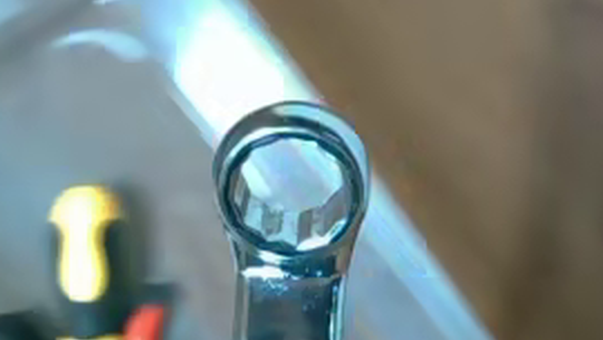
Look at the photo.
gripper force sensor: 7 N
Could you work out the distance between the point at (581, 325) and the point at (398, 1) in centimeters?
18.5 centimetres
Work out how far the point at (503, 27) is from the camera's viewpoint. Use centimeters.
38.0 centimetres
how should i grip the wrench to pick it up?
grip it firmly by the flat shaft just below the ring, since smooth shiny metal can slip.
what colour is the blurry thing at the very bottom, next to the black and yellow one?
it's red.
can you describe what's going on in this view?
a shiny ring-ended wrench stands out in the middle, with its shaft running down out of the frame. behind it is a blurry grey surface with a bright pale edge running diagonally, and a brown area to the right. some out-of-focus black, yellow and red items sit in the lower left.
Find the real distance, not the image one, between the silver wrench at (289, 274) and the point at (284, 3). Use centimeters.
29.2 centimetres
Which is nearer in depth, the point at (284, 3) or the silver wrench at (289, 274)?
the silver wrench at (289, 274)
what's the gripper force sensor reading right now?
it's reading 7 N.
